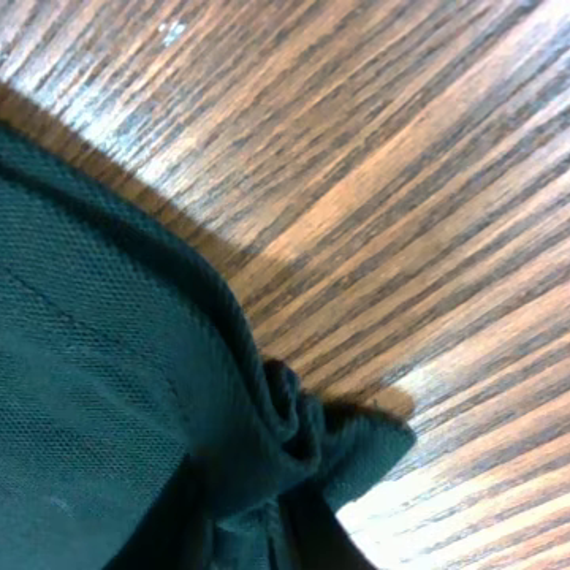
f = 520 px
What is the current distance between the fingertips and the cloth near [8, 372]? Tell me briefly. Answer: Around 0.05 m, I'd say.
